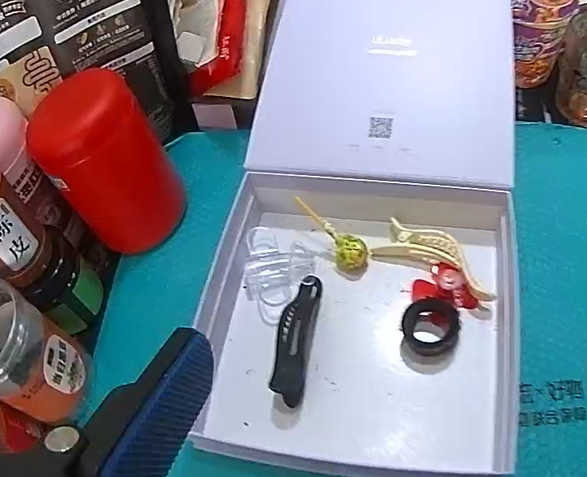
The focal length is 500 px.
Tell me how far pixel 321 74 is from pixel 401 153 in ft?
0.346

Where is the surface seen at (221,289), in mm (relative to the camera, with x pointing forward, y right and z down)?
(387, -57, 40)

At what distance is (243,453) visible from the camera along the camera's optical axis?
325 mm

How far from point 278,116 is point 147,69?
0.469 feet

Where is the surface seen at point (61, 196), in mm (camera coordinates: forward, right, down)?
(438, -223, -34)

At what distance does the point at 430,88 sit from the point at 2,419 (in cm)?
44.6

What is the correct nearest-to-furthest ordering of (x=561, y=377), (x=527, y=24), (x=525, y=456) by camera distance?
(x=525, y=456)
(x=561, y=377)
(x=527, y=24)

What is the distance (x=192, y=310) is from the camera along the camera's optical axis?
16.62 inches

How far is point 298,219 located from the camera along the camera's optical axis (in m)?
0.452

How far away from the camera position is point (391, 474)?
28.7cm

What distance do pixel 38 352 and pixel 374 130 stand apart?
0.320 metres

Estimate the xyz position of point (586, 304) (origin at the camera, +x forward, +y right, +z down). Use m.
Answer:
(0.357, 0.236, 0.059)

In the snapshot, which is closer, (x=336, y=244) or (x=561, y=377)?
(x=561, y=377)

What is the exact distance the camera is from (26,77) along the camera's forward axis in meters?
0.402

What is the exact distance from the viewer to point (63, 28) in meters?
0.389

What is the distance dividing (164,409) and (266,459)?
0.834ft

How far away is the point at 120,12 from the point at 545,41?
431 mm

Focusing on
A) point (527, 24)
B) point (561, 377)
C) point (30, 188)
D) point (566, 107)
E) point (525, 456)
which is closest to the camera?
point (525, 456)

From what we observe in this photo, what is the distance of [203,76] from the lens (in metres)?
0.481

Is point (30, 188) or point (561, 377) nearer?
point (561, 377)

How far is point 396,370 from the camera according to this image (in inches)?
14.20

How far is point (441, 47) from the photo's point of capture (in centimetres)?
40.6

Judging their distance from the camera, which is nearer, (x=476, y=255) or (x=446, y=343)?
(x=446, y=343)
